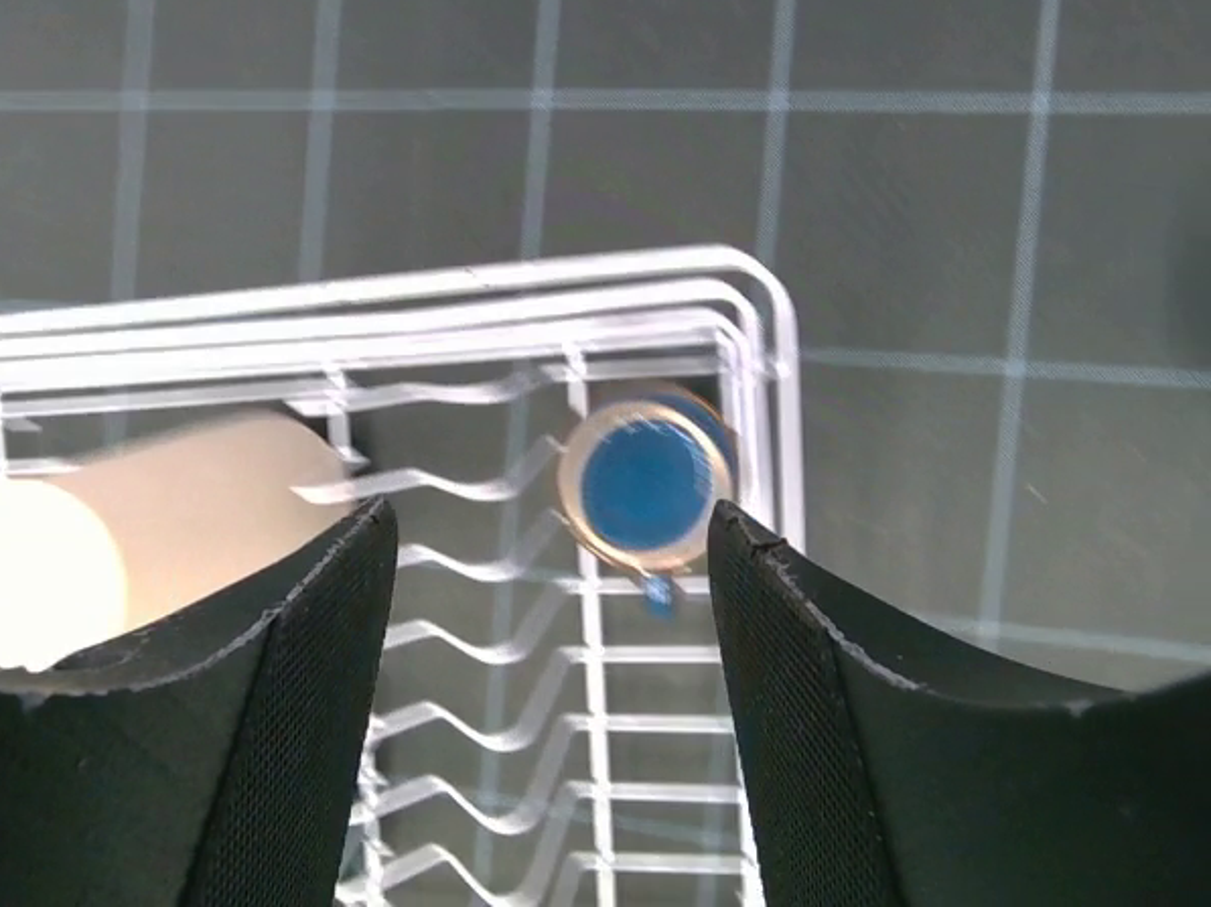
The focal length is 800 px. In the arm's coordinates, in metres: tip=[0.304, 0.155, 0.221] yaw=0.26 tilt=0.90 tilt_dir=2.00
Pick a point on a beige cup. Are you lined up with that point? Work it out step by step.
Beige cup: pixel (67, 561)
Spot straight below the gripper: (624, 480)
Offset right in the picture ≈ -0.155 m
Offset up in the picture ≈ -0.023 m
Picture right, in the arm's axes = (cos(yaw), sin(yaw)) = (cos(0.26), sin(0.26)) = (0.966, 0.257)
Picture up, in the arm's axes = (-sin(yaw), cos(yaw)) = (-0.257, 0.966)
Move = offset right × picture right + offset up × picture up = -0.155 × (0.966, 0.257) + (-0.023) × (-0.257, 0.966) = (-0.144, -0.062) m
Target = tip + move = (0.304, 0.155) + (-0.144, -0.062) = (0.160, 0.093) m
Distance to move = √((-0.144)² + (-0.062)²) = 0.157 m
Lined up (within 0.02 m)? 0.157 ≥ 0.02, so no
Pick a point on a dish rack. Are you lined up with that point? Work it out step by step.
Dish rack: pixel (351, 350)
Spot straight below the gripper: (624, 480)
Offset right in the picture ≈ -0.144 m
Offset up in the picture ≈ 0.053 m
Picture right, in the arm's axes = (cos(yaw), sin(yaw)) = (cos(0.26), sin(0.26)) = (0.966, 0.257)
Picture up, in the arm's axes = (-sin(yaw), cos(yaw)) = (-0.257, 0.966)
Move = offset right × picture right + offset up × picture up = -0.144 × (0.966, 0.257) + 0.053 × (-0.257, 0.966) = (-0.153, 0.014) m
Target = tip + move = (0.304, 0.155) + (-0.153, 0.014) = (0.151, 0.169) m
Distance to move = √((-0.153)² + 0.014²) = 0.154 m
Lined up (within 0.02 m)? 0.154 ≥ 0.02, so no
